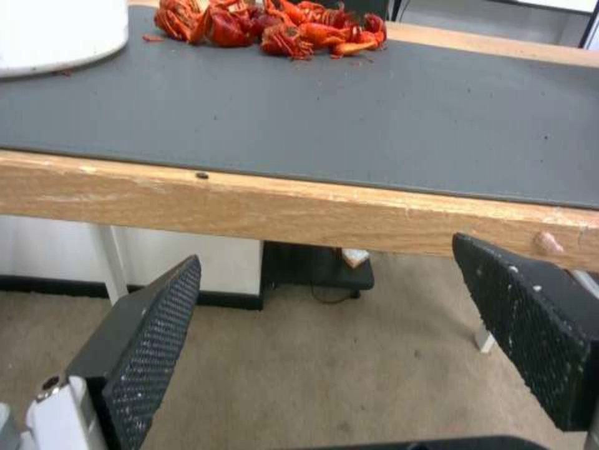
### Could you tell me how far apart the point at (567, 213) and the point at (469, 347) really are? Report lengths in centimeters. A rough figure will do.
approx 110 centimeters

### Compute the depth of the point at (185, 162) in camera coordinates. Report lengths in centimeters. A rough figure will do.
I'd estimate 14 centimeters.

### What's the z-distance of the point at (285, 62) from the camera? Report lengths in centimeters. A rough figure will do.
Roughly 29 centimeters from the viewpoint.

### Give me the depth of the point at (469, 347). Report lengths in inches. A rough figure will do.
The camera is 43 inches from the point at (469, 347).

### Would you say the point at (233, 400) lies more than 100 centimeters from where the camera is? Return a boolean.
False

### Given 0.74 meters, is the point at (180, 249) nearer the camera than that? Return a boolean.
False

